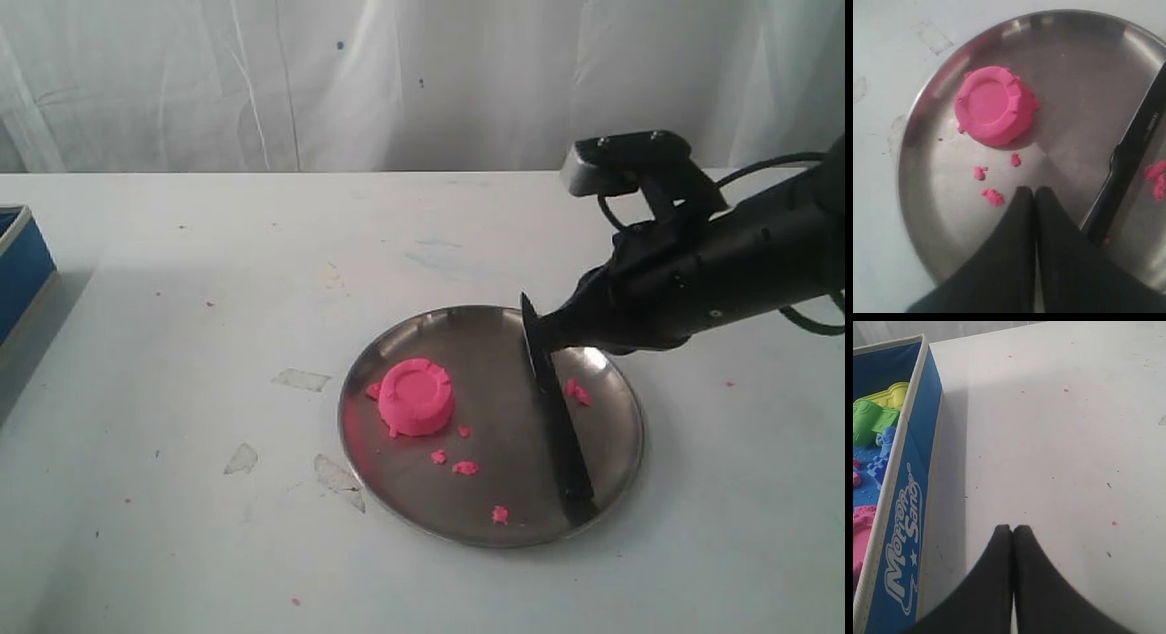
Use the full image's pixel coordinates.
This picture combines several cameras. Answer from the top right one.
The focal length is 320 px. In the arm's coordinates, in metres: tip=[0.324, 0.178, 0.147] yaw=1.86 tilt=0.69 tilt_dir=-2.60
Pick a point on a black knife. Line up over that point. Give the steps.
Black knife: at (1147, 127)
Going straight down, the gripper lands at: (1056, 237)
Offset right in the image ~ 0.073 m
Offset up in the image ~ 0.085 m
Image right, in the arm's axes = (cos(yaw), sin(yaw)) = (cos(1.86), sin(1.86)) = (-0.285, 0.958)
Image up, in the arm's axes = (-sin(yaw), cos(yaw)) = (-0.958, -0.285)
Move = offset right * image right + offset up * image up = 0.073 * (-0.285, 0.958) + 0.085 * (-0.958, -0.285) = (-0.102, 0.046) m
New position = tip + move = (0.324, 0.178) + (-0.102, 0.046) = (0.222, 0.224) m
Length of the move = sqrt((-0.102)**2 + 0.046**2) = 0.112 m
Lined up before moving (within 0.02 m)? 0.112 >= 0.02, so no
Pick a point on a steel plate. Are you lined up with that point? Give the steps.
Steel plate: at (1079, 72)
Going straight down, the gripper lands at: (1056, 237)
Offset right in the image ~ 0.022 m
Offset up in the image ~ 0.140 m
Image right, in the arm's axes = (cos(yaw), sin(yaw)) = (cos(1.86), sin(1.86)) = (-0.285, 0.958)
Image up, in the arm's axes = (-sin(yaw), cos(yaw)) = (-0.958, -0.285)
Move = offset right * image right + offset up * image up = 0.022 * (-0.285, 0.958) + 0.140 * (-0.958, -0.285) = (-0.140, -0.019) m
New position = tip + move = (0.324, 0.178) + (-0.140, -0.019) = (0.184, 0.159) m
Length of the move = sqrt((-0.140)**2 + (-0.019)**2) = 0.141 m
Lined up (within 0.02 m)? 0.141 >= 0.02, so no
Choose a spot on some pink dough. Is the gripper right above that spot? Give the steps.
Pink dough: at (993, 105)
Going straight down, the gripper lands at: (1056, 237)
Offset right in the image ~ -0.046 m
Offset up in the image ~ 0.099 m
Image right, in the arm's axes = (cos(yaw), sin(yaw)) = (cos(1.86), sin(1.86)) = (-0.285, 0.958)
Image up, in the arm's axes = (-sin(yaw), cos(yaw)) = (-0.958, -0.285)
Move = offset right * image right + offset up * image up = -0.046 * (-0.285, 0.958) + 0.099 * (-0.958, -0.285) = (-0.082, -0.072) m
New position = tip + move = (0.324, 0.178) + (-0.082, -0.072) = (0.242, 0.106) m
Length of the move = sqrt((-0.082)**2 + (-0.072)**2) = 0.109 m
Lined up (within 0.02 m)? 0.109 >= 0.02, so no
